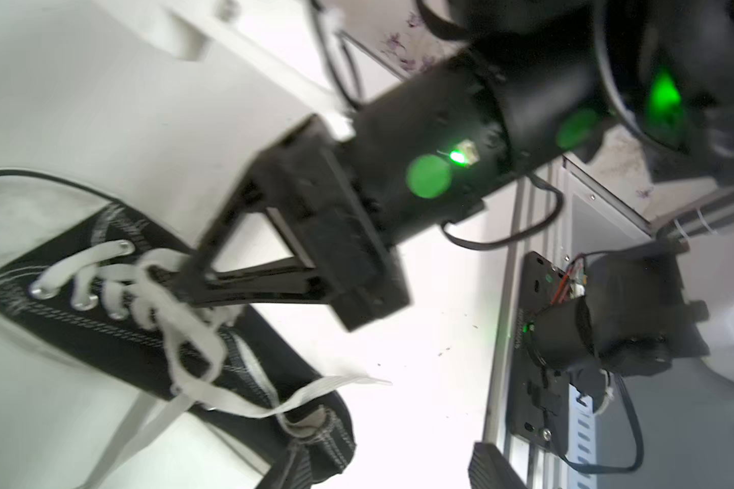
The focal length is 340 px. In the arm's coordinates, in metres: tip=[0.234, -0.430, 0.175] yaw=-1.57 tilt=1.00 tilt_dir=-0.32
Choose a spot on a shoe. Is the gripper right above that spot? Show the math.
Shoe: pixel (66, 264)
Going straight down, the gripper lands at: (283, 452)
Gap right in the image ≈ -0.129 m
Gap up in the image ≈ 0.083 m
Image right, in the arm's axes = (cos(yaw), sin(yaw)) = (cos(-1.57), sin(-1.57)) = (0.001, -1.000)
Image up, in the arm's axes = (-sin(yaw), cos(yaw)) = (1.000, 0.001)
Move = gap right × image right + gap up × image up = -0.129 × (0.001, -1.000) + 0.083 × (1.000, 0.001) = (0.083, 0.129) m
Goal = tip + move = (0.234, -0.430) + (0.083, 0.129) = (0.317, -0.301) m
Distance to move = √(0.083² + 0.129²) = 0.153 m
Lined up (within 0.02 m)? 0.153 ≥ 0.02, so no
